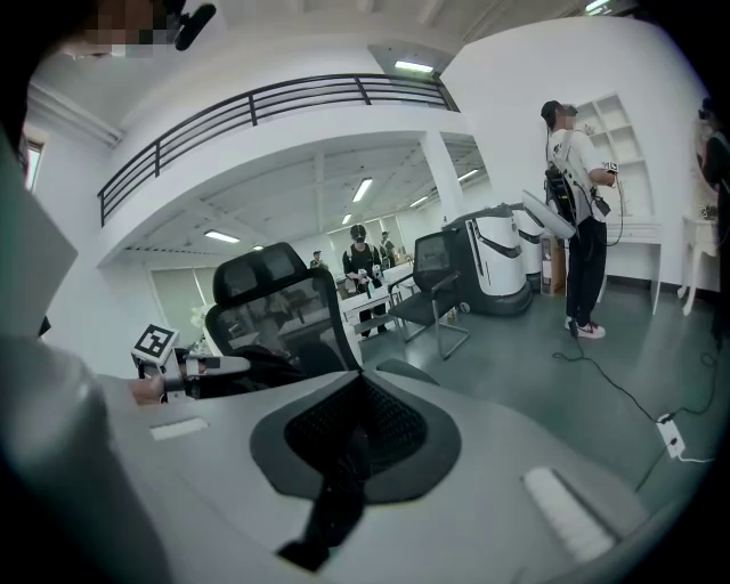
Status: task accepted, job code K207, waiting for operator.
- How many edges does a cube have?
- 12 edges
- The surface at (383, 138) — depth? (in cm) Tell me briefly.
- Maybe 180 cm.
- Which is at a greater distance from the camera, the chair near (280, 301) or the surface at (374, 337)? Tell me briefly.
- The surface at (374, 337).
- how far is it the chair near (280, 301) to the surface at (374, 337)
(in cm) Tell me briefly.
- 161 cm or so.
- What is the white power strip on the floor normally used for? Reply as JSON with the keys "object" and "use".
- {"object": "power strip", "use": "supplying electricity to several plugged-in devices"}
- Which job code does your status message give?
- K207
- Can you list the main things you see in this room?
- Chairs, people, desks, shelves, a railing, cables, a power strip
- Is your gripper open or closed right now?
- Open
